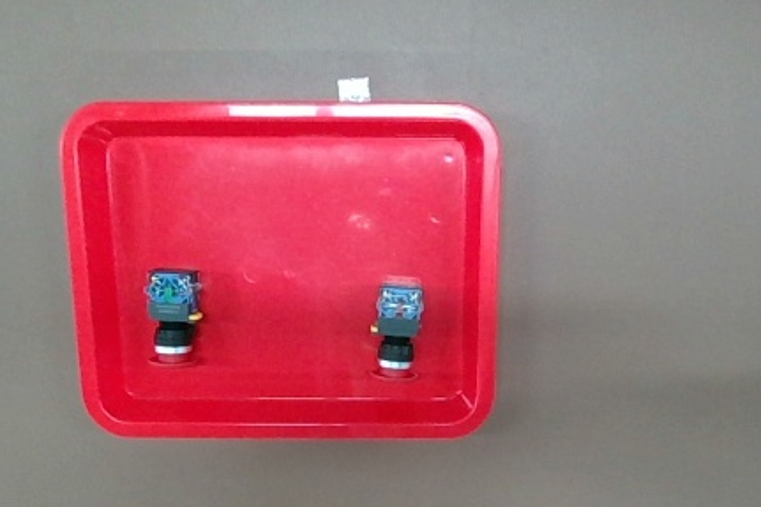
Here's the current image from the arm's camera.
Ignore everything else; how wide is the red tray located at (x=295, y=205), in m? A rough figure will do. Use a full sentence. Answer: The breadth of the red tray located at (x=295, y=205) is about 0.33 metres.
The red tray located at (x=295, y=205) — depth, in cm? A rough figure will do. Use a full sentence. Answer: The distance between the lens and the red tray located at (x=295, y=205) is 55 centimetres.
